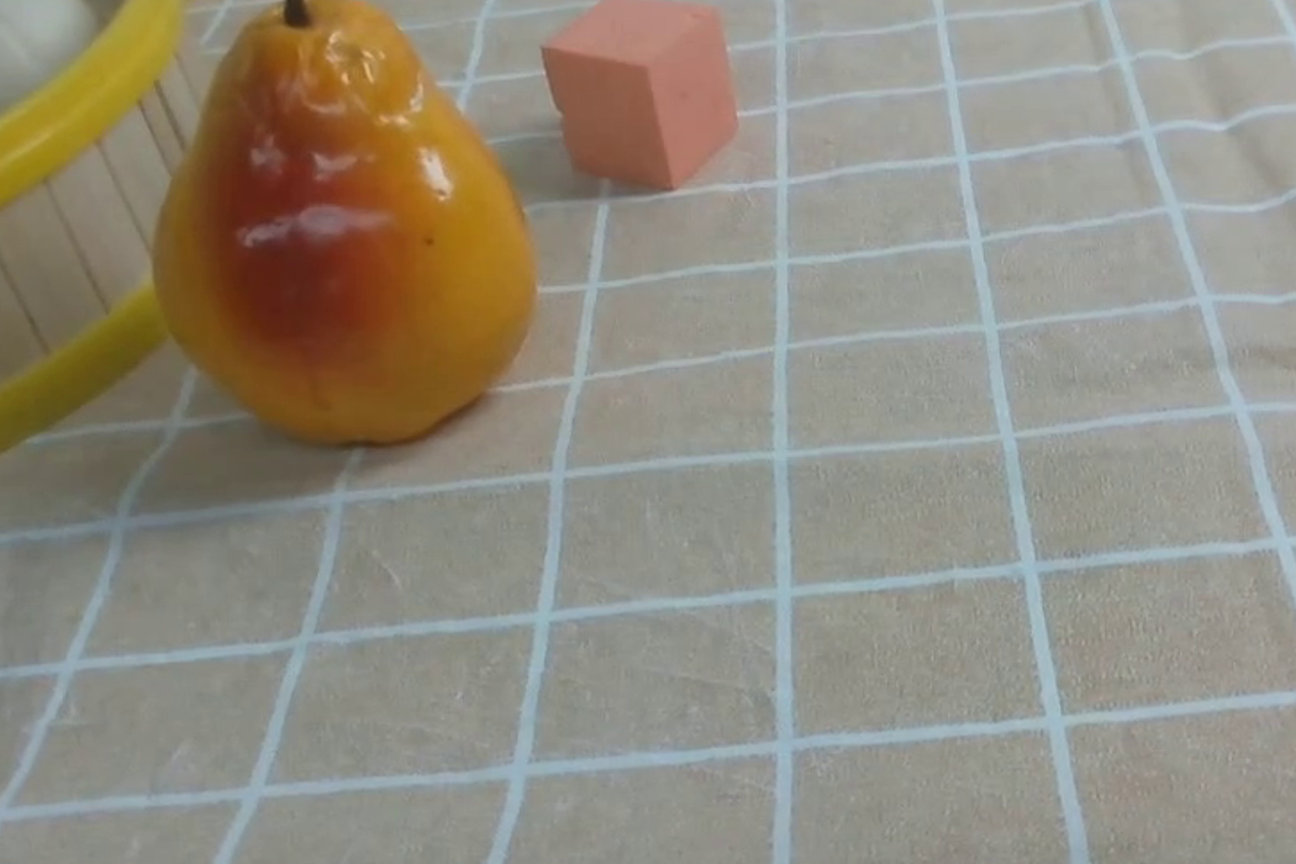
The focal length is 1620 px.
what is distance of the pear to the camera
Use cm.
~32.6 cm
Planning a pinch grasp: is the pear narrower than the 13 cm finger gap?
Yes
